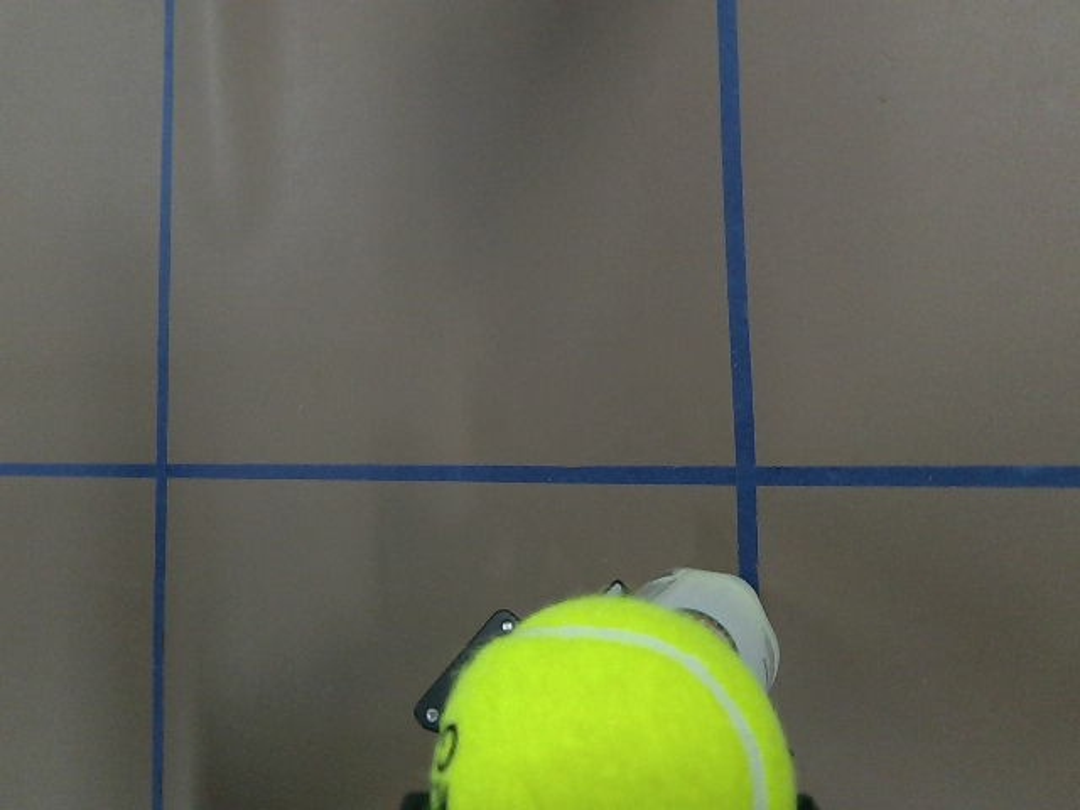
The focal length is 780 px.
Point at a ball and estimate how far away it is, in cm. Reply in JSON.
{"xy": [613, 704], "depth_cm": 13.0}
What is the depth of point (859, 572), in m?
0.379
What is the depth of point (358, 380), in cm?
49.0
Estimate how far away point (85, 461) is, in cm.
57.5
